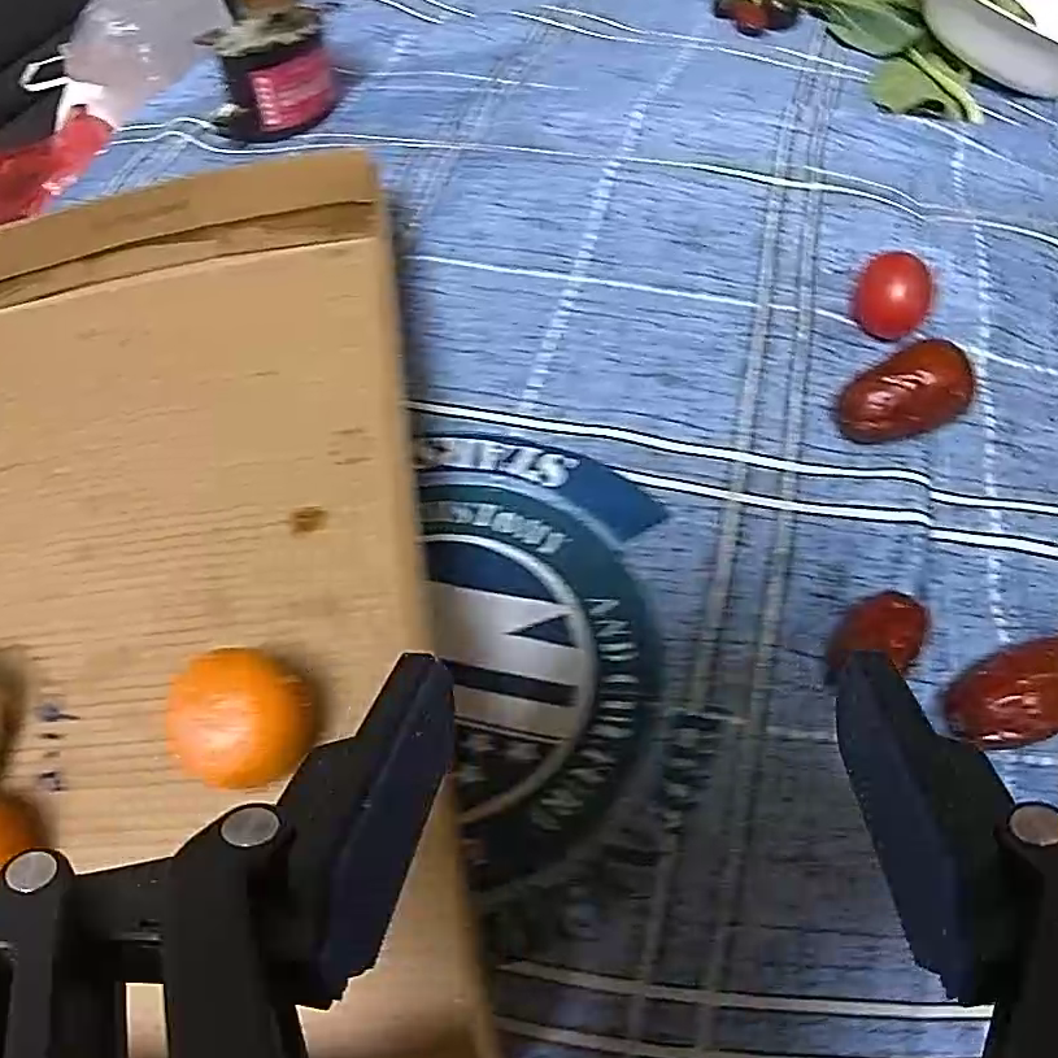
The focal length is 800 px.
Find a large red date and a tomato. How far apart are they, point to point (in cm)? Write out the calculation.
Large red date: at (924, 381), depth: about 23.6 cm
Tomato: at (895, 292), depth: about 26.6 cm
Offset in the image plane: about 3.4 cm
Depth offset = 26.6 - 23.6 = 3.0 cm
Straight-line distance = sqrt(offset in the image plane^2 + depth offset^2) = sqrt(3.4^2 + 3.0^2) = 4.5 cm
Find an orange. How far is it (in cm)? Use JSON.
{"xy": [239, 709], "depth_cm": 15.5}
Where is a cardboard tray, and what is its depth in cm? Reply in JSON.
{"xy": [123, 445], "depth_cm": 22.4}
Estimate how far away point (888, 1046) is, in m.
0.142
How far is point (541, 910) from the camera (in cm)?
16.3
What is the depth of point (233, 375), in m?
0.247
